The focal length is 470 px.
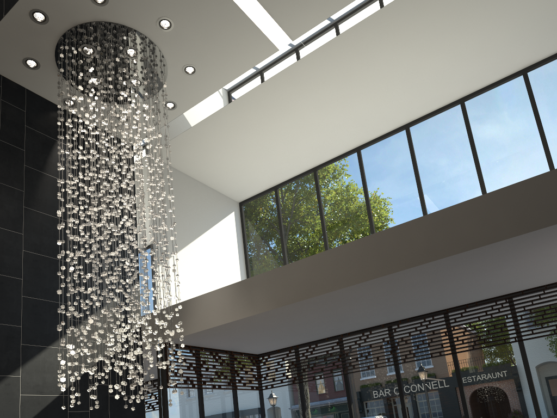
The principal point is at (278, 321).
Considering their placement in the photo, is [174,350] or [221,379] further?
[221,379]

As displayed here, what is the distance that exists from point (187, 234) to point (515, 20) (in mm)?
5429

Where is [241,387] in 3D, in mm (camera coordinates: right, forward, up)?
(-646, 8138, -1136)

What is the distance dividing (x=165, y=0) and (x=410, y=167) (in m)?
4.23

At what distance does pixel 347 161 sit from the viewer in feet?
26.7

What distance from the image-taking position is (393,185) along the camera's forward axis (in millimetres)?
7591

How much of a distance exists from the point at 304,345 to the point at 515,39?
17.3 feet

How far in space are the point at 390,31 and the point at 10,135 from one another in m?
4.79

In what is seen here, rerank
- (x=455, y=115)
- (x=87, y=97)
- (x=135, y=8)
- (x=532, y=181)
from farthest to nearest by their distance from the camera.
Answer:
(x=455, y=115) → (x=87, y=97) → (x=135, y=8) → (x=532, y=181)

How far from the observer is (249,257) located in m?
9.13

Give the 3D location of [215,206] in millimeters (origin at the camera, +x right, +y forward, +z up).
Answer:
(-1182, 8747, 2157)

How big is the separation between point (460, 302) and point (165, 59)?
196 inches

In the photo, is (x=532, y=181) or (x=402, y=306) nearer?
(x=532, y=181)

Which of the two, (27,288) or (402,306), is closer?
(27,288)

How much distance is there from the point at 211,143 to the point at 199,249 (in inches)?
67.6

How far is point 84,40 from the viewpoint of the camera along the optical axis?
17.7 feet

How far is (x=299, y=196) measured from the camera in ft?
28.3

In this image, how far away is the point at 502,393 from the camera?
627cm

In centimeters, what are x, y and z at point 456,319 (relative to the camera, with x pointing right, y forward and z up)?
(254, 671, 3)

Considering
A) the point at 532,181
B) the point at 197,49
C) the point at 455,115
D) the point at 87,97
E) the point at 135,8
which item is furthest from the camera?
the point at 455,115

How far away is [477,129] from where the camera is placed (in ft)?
22.8

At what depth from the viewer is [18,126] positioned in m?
5.76

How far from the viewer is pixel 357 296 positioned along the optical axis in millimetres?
5621
